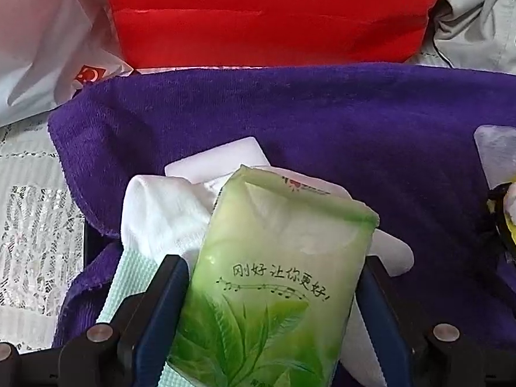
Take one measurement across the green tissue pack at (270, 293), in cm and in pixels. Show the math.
Actual size ≈ 4.9 cm
Edge pixels: (193, 271), (348, 315)
Size in pixels = sqrt((348 - 193)^2 + (315 - 271)^2) = 161 px
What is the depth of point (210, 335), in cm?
9.7
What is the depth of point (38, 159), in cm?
19.9
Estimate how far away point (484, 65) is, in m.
0.256
